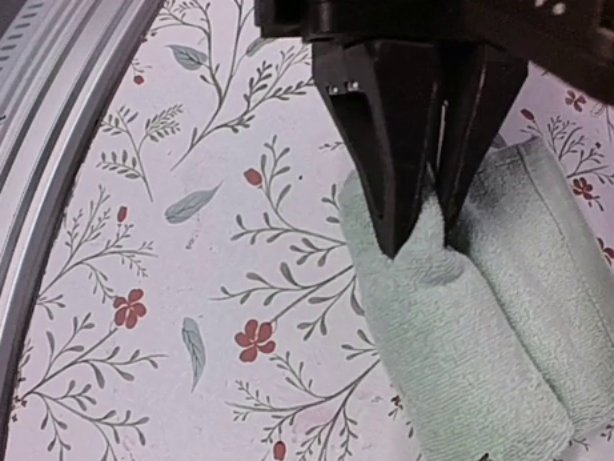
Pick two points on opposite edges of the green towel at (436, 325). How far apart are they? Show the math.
Real size ≈ 4.6 cm
Endpoints: (381, 356), (493, 294)
Size in the image = √((493 − 381)² + (356 − 294)²) = 128 px
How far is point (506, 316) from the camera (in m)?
0.16
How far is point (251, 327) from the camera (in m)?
0.19
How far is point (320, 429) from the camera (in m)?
0.18
